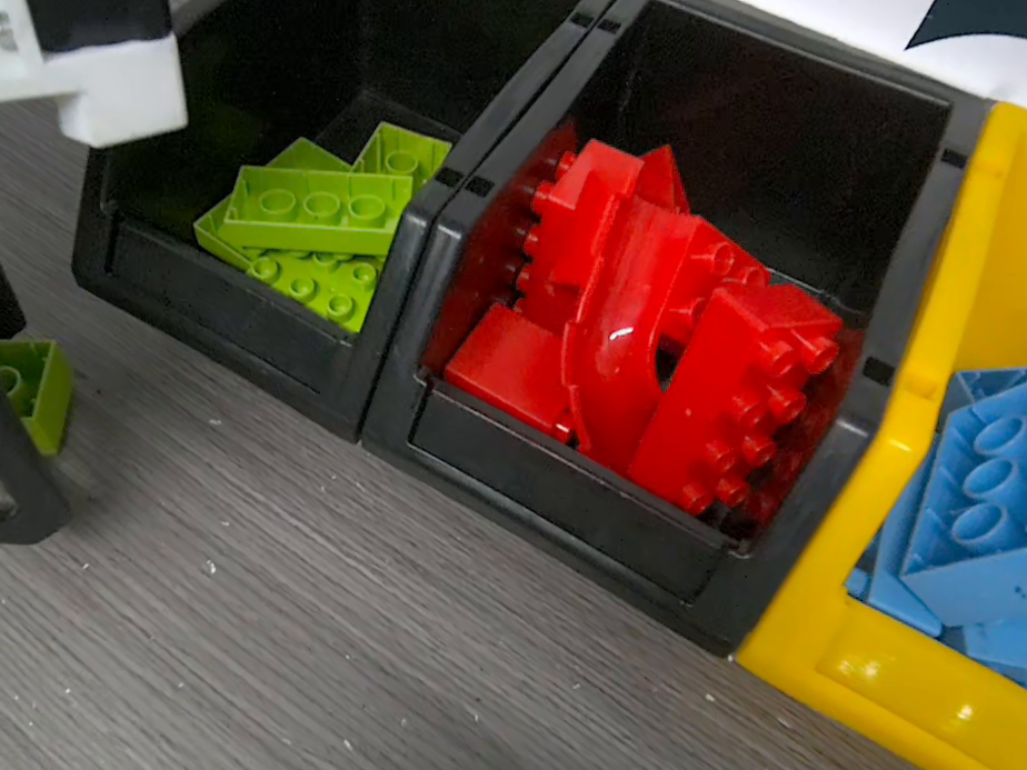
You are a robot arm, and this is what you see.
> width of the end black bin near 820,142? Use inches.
About 4.6 in.
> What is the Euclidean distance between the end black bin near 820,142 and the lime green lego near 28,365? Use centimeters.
About 28.6 cm.
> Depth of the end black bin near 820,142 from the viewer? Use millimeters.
About 259 mm.
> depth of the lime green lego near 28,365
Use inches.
About 10.4 in.
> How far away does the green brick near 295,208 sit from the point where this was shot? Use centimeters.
About 26.2 cm.
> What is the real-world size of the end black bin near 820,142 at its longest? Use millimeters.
About 184 mm.
